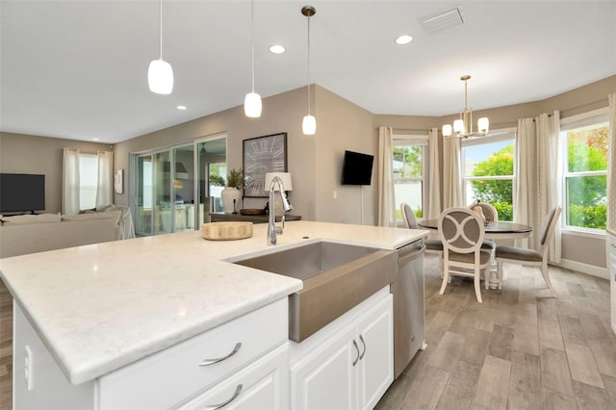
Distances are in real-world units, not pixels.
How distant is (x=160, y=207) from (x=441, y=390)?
249 inches

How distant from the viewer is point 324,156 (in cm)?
381

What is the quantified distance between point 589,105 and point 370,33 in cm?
348

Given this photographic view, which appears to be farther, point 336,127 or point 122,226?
point 122,226

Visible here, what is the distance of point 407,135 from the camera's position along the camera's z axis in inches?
209

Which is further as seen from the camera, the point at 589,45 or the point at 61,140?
the point at 61,140

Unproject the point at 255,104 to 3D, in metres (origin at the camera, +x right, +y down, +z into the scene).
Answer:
(-0.33, -0.63, 1.78)

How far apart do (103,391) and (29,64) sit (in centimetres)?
414

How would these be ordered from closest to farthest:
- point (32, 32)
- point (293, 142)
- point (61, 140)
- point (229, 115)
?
1. point (32, 32)
2. point (293, 142)
3. point (229, 115)
4. point (61, 140)

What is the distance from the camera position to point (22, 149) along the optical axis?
6465 millimetres

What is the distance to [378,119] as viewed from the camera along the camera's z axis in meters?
5.22

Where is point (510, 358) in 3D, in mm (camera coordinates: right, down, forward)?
(1392, 1054, 1957)

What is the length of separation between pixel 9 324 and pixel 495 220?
5.48 meters

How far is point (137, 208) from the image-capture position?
7.04 m

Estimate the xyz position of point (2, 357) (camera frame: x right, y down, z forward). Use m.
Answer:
(-2.11, 1.05, 1.97)

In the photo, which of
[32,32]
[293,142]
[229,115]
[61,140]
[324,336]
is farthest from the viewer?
[61,140]

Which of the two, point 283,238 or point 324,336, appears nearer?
point 324,336

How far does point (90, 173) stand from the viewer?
24.4 feet

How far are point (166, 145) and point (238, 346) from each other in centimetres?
622

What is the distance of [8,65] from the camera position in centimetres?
310

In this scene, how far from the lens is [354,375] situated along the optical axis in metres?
1.23

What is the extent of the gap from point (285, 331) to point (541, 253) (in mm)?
3429

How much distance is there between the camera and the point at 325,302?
102 centimetres
